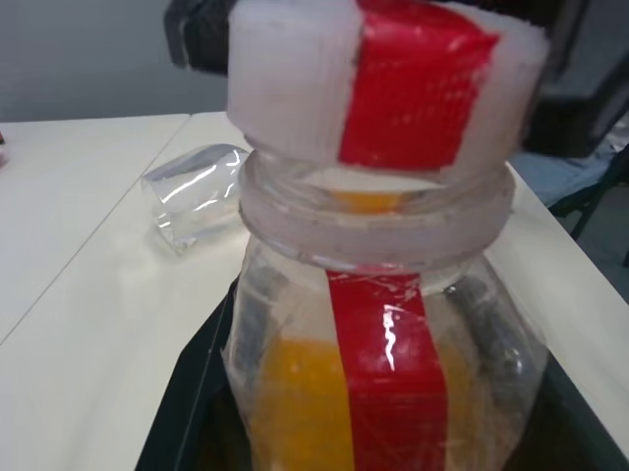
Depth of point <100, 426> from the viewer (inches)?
It's roughly 7.8 in from the lens.
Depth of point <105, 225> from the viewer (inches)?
It's roughly 14.1 in from the lens.
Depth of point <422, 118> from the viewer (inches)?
It's roughly 2.7 in from the lens.
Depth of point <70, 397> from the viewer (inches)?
It's roughly 8.4 in from the lens.
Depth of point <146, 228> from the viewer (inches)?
It's roughly 13.7 in from the lens.
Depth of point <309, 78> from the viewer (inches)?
It's roughly 2.7 in from the lens.
